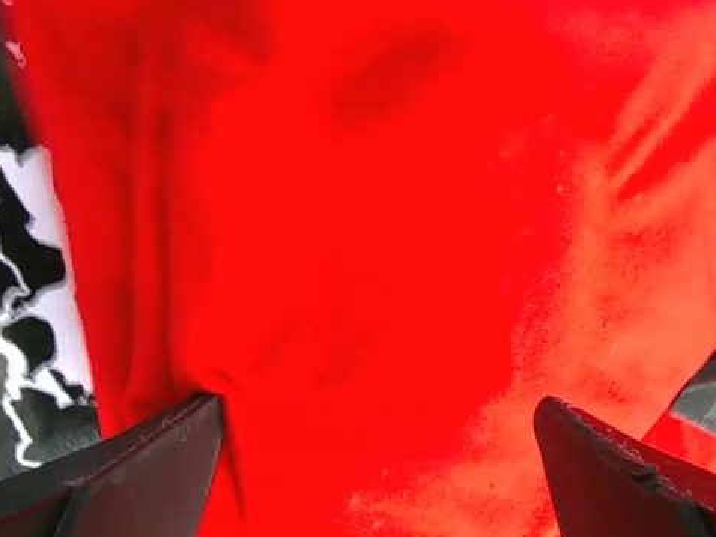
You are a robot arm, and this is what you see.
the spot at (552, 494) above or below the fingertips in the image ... below
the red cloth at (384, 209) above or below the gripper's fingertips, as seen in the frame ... above
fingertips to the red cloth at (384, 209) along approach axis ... 28 millimetres
